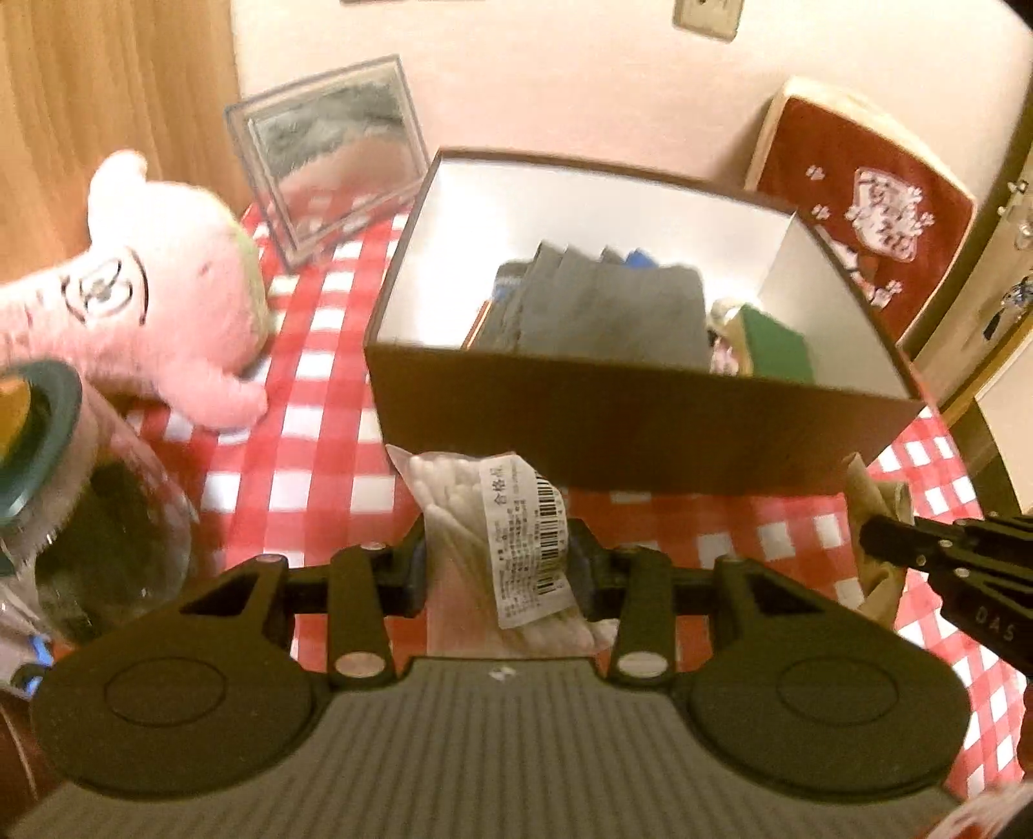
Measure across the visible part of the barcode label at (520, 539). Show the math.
Actual size ≈ 2.2 cm
Edge pixels: (489, 544), (567, 534)
Size in pixels = √((567 − 489)² + (544 − 534)²) = 79 px
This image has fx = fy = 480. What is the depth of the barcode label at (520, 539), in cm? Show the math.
Distance from the camera = focal length × actual size / size in pixels = 480 × 2.2 / 79 = 13.4 cm
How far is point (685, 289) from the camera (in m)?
0.33
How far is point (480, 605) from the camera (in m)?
0.14
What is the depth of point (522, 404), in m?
0.24
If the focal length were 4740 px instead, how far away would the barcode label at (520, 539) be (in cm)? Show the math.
Distance from the camera = focal length × actual size / size in pixels = 4740 × 2.2 / 79 = 132.0 cm
